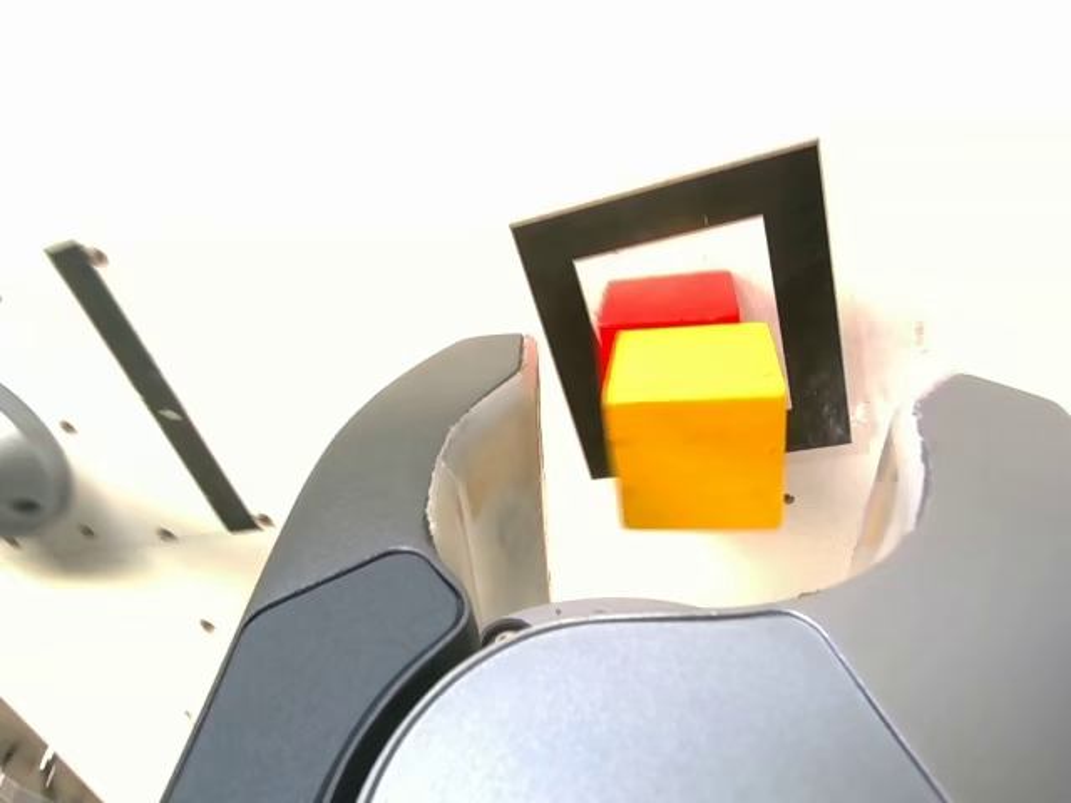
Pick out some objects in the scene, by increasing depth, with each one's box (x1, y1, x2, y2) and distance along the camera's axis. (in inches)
1. yellow cube: [602, 323, 787, 529]; 5.9 in
2. red cube: [597, 271, 740, 386]; 7.8 in

